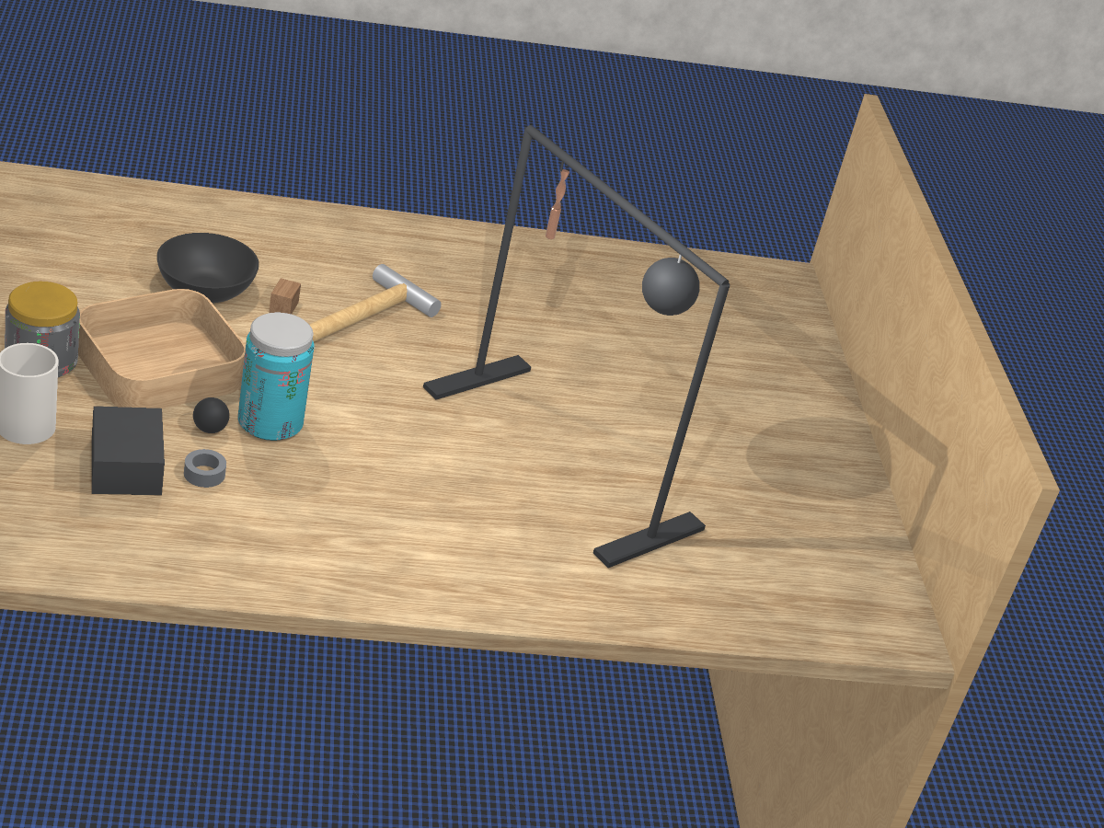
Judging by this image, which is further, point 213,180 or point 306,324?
point 213,180

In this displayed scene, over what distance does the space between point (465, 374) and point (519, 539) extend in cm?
31.8

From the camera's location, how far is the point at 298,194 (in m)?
4.262

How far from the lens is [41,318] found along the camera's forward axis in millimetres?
2240

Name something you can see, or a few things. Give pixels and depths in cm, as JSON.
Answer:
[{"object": "jar", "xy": [276, 376], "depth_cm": 222.3}]

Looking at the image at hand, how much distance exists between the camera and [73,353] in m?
2.301

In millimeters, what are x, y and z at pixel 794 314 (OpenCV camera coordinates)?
(366, -151, 2769)

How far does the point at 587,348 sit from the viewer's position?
258.9 centimetres

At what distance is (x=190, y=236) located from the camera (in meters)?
2.538

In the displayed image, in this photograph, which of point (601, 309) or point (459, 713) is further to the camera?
point (459, 713)

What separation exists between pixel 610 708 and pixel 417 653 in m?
0.343

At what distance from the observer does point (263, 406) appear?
88.61 inches

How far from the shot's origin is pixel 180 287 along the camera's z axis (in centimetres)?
244.9

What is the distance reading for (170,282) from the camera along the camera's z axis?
2458 mm

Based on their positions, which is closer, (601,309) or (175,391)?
(175,391)

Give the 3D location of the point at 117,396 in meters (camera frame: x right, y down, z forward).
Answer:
(-0.539, -0.022, 2.275)

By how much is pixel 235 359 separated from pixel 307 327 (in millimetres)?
182

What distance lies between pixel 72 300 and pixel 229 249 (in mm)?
321
